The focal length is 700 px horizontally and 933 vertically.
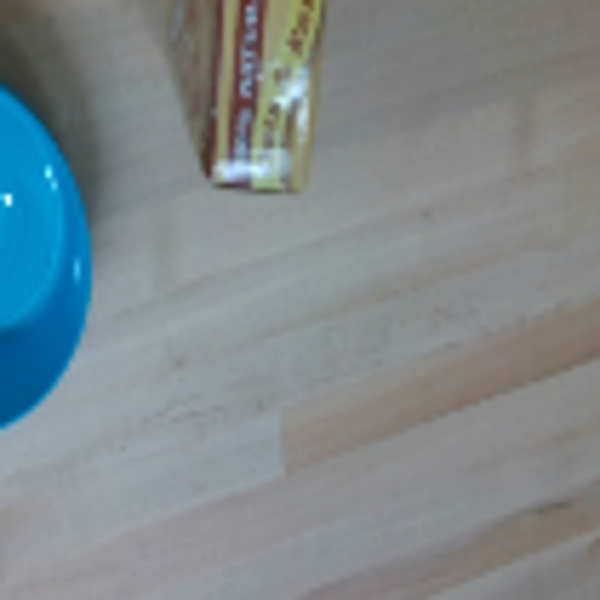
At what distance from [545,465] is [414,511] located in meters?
0.098

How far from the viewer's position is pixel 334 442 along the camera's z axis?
0.470 meters

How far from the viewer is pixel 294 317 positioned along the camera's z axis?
0.441 meters

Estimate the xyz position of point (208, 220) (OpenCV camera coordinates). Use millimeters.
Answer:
(-55, -36, 419)

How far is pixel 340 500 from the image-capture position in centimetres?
48.3

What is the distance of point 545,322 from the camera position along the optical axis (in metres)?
0.479

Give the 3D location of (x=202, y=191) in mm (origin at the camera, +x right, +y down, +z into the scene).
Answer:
(-57, -48, 415)

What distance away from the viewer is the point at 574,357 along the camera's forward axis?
0.491 m

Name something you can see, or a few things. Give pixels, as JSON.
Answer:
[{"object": "patterned snack box", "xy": [271, 54]}]

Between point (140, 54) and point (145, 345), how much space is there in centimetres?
12.9

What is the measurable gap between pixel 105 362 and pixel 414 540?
0.236m

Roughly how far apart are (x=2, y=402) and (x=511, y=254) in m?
0.315

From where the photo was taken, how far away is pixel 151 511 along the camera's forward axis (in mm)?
456

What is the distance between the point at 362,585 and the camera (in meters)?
0.506

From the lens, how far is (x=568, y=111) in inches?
17.34
